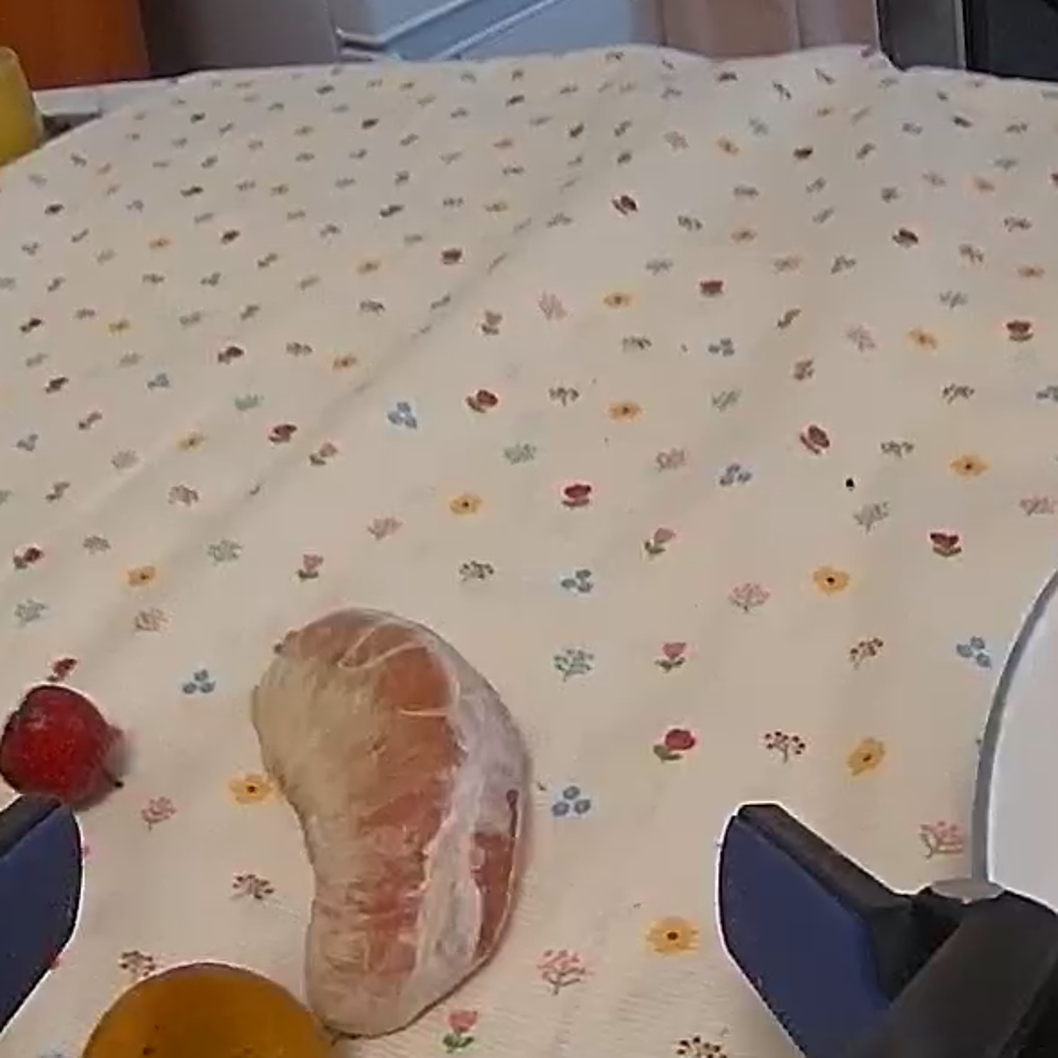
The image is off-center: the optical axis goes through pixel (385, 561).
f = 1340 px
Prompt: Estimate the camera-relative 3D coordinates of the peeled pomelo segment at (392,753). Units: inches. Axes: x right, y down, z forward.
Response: (-0.1, 1.7, 9.2)

